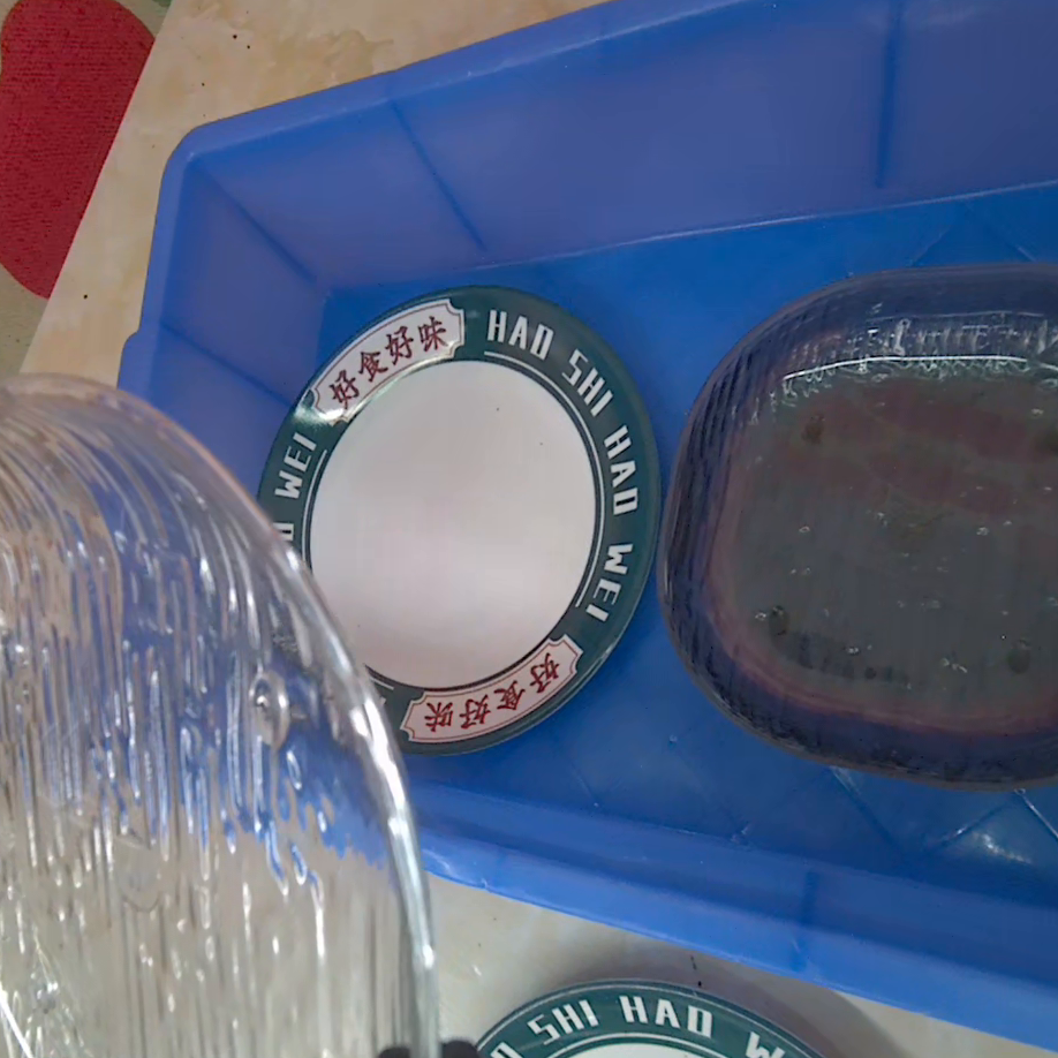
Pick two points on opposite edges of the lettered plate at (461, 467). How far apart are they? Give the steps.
Physical size ≈ 17.4 cm
Edge pixels: (376, 322), (584, 682)
Apparent size = √((584 - 376)² + (682 - 322)²) = 416 px
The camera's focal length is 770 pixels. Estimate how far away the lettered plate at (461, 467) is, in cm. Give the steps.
Depth = focal length · physical size / apparent size = 770 · 17.4 / 416 = 32.2 cm
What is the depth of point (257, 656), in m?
0.117
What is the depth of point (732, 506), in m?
0.265
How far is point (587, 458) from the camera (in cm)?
30.0
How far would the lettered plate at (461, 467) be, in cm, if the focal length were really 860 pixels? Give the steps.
Depth = focal length · physical size / apparent size = 860 · 17.4 / 416 = 36.0 cm
